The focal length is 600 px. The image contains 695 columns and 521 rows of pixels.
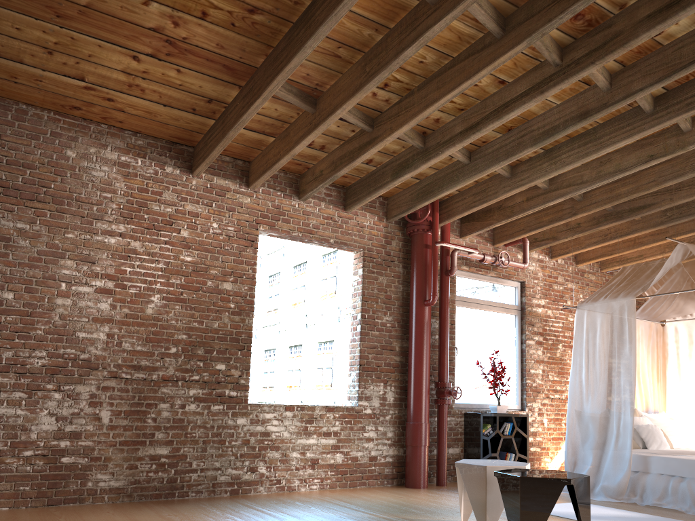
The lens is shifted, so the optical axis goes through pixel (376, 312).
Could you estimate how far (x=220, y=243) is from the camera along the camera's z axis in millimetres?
5988

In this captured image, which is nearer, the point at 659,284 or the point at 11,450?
the point at 11,450

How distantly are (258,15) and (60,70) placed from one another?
1774 mm

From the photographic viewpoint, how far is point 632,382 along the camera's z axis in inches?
244

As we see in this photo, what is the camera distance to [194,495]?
5.57m

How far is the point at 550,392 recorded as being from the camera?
846 centimetres

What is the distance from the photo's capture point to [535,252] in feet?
28.3

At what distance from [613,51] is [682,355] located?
16.2 ft

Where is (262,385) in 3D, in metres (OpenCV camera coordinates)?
(-6.74, 4.31, 35.16)

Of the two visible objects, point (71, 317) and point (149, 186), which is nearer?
point (71, 317)

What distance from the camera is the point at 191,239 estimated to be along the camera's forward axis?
19.1ft

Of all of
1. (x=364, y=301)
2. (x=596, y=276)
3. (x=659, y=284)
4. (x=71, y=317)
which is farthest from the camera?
(x=596, y=276)

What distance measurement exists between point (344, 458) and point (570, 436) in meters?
2.53

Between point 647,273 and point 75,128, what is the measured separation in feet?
20.1

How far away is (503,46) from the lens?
4.06m

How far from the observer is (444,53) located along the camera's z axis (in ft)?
14.6

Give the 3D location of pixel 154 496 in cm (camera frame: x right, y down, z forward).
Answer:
(-199, 166, 538)

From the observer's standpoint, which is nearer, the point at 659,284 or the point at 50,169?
the point at 50,169

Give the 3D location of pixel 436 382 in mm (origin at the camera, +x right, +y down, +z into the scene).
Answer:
(700, 838, 7096)

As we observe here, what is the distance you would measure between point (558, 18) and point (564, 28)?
1.80ft

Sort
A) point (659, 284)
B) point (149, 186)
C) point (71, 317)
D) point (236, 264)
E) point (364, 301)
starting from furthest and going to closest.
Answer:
point (659, 284), point (364, 301), point (236, 264), point (149, 186), point (71, 317)

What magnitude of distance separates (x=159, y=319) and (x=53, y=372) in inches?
38.5

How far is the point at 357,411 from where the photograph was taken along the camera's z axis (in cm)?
666
